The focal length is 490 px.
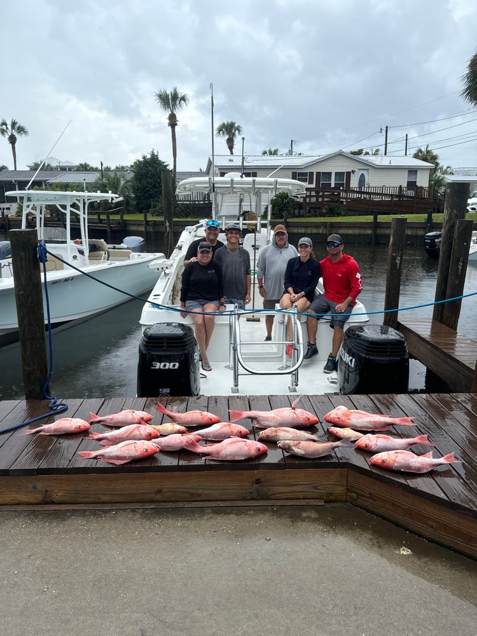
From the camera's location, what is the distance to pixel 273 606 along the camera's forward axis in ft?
7.91

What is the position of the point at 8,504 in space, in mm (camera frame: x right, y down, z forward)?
(-1513, 1224, 3191)

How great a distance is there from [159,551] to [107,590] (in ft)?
1.21

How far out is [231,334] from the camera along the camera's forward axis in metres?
5.26

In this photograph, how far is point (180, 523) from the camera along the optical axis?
3.04 meters

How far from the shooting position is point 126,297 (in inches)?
582

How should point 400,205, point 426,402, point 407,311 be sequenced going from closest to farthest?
point 426,402, point 407,311, point 400,205

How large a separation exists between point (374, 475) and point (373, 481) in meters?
0.06

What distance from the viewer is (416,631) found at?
2.27 m

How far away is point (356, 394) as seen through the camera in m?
4.49

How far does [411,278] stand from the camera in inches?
755

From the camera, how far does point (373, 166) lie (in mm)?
35938

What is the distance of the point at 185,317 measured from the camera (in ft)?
18.5

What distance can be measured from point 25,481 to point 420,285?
56.0ft

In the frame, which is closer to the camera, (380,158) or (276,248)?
(276,248)

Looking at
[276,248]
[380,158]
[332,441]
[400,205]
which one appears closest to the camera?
[332,441]

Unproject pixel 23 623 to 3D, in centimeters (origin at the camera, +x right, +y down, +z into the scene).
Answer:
(-102, 145, 230)

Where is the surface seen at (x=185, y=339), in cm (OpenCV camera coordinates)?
(-49, 20, 450)

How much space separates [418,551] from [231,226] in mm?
4056

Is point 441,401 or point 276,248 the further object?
point 276,248

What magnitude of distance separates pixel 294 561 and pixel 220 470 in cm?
72

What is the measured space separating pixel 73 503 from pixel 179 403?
1.18 metres
